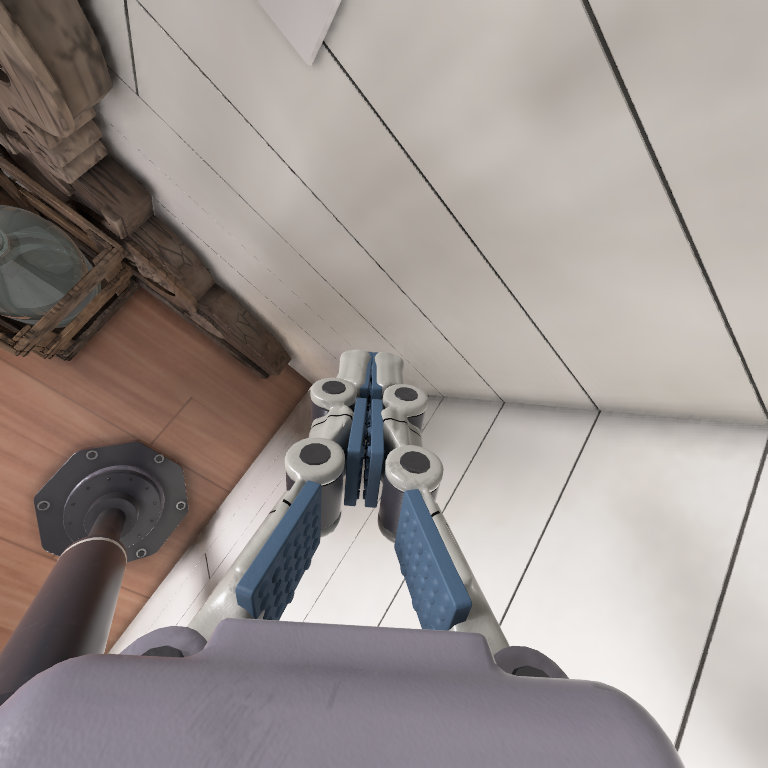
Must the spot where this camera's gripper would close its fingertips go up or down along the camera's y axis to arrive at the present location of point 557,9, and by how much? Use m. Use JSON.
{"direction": "up", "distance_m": 0.194}

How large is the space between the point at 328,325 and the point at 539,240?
522 millimetres

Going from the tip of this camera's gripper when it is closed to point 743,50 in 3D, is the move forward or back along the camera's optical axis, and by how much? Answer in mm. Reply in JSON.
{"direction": "forward", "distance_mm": 24}

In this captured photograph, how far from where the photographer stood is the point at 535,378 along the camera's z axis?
18.96 inches

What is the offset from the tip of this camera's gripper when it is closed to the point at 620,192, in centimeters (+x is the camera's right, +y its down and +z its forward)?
(16.0, -12.9, 10.0)

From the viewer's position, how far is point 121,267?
887mm

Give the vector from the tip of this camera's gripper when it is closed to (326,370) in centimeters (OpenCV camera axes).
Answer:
(-16.6, -4.5, 95.9)

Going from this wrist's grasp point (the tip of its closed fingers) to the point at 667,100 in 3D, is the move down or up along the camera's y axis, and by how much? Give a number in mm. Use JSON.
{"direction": "up", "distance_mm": 152}

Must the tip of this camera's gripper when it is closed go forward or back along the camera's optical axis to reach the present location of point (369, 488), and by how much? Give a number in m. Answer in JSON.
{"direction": "back", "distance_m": 0.036}

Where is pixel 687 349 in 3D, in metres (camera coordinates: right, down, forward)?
(0.255, -0.029, 0.311)

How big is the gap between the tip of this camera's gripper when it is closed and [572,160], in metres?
0.222

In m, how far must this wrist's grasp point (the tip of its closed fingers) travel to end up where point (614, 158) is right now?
0.223

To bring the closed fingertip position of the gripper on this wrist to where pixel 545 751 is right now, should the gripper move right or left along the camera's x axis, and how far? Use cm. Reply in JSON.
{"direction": "right", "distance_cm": 2.2}

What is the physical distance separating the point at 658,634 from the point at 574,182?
35.1 centimetres

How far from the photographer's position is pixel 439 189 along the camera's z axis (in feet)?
1.052

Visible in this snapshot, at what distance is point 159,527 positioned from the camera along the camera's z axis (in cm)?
113.6

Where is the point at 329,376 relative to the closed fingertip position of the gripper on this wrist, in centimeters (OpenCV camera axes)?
(-16.3, -2.8, 100.1)

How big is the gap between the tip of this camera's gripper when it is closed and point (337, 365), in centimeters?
85.2

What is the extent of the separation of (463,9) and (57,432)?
1328 mm

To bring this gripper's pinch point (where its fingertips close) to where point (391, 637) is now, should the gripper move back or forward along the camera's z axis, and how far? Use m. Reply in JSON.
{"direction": "back", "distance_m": 0.089}
